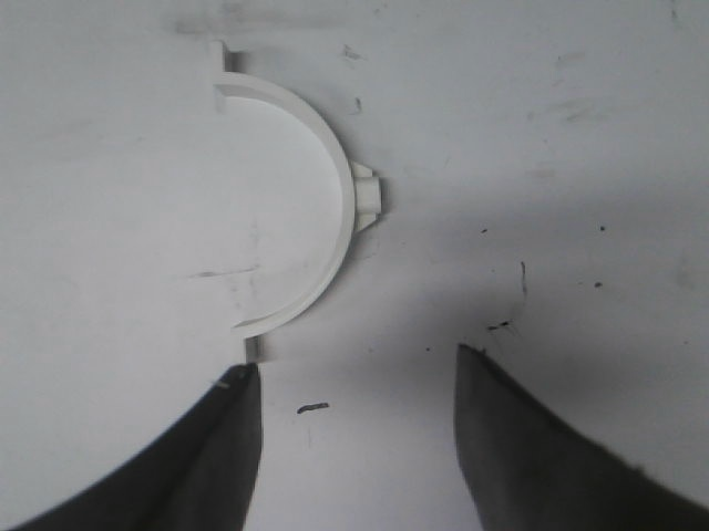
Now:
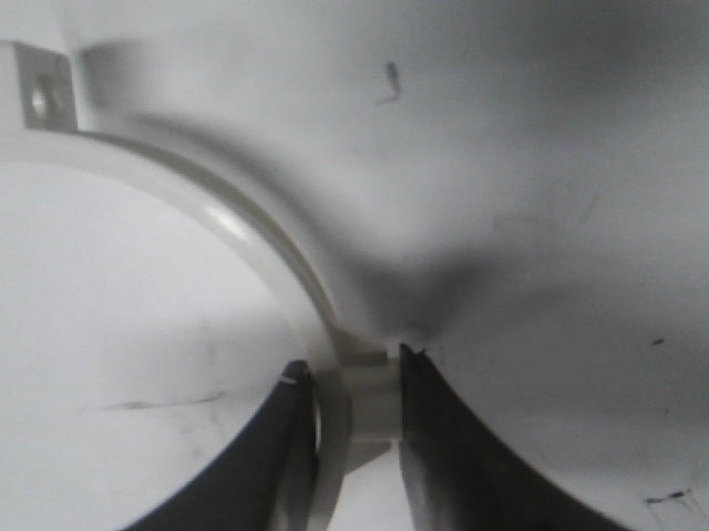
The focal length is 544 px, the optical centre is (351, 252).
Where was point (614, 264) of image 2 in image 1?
[459, 192]
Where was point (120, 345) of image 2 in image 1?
[203, 237]
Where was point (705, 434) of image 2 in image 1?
[515, 286]
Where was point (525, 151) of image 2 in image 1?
[414, 136]
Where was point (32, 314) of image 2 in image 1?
[156, 218]
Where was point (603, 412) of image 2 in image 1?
[461, 273]
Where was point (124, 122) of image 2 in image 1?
[223, 117]
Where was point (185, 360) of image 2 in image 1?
[239, 245]
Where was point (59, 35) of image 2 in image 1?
[197, 77]
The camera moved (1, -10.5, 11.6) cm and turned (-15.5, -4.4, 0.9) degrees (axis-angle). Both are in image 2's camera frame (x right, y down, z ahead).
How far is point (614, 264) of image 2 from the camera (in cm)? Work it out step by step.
Same point in image 1: (459, 192)
Lens distortion: small
Without the rotation = (459, 192) rotated by (15.5, 4.4, -0.9) degrees = (511, 29)
Disparity in y = 29 - 264 = -235 px
Pixels from centre = 29 - 252 = -223 px
Depth = (focal length · move down - pixels from centre · move ahead) / disparity = (544 · (-10.5) - (-223) · 11.6) / (-235) = (-5712 - (-2586.8)) / (-235) = -3125.2 / (-235) = 13.3 cm
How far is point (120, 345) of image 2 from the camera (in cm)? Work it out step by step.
Same point in image 1: (203, 237)
Lens distortion: small
Without the rotation = (203, 237) rotated by (15.5, 4.4, -0.9) degrees = (240, 89)
Disparity in y = 89 - 345 = -256 px
Pixels from centre = 89 - 252 = -163 px
Depth = (focal length · move down - pixels from centre · move ahead) / disparity = (544 · (-10.5) - (-163) · 11.6) / (-256) = (-5712 - (-1890.8)) / (-256) = -3821.2 / (-256) = 14.9 cm
